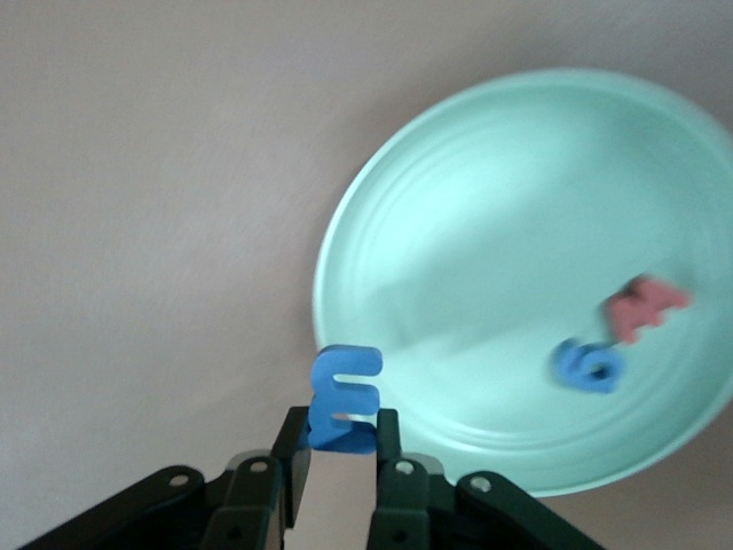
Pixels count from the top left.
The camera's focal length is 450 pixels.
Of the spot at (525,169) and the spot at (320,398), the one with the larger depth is the spot at (525,169).
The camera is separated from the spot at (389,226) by 21.5 cm.
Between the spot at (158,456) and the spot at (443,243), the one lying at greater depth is the spot at (158,456).
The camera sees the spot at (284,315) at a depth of 23.7 cm.
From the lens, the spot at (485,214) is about 21.4 cm away.
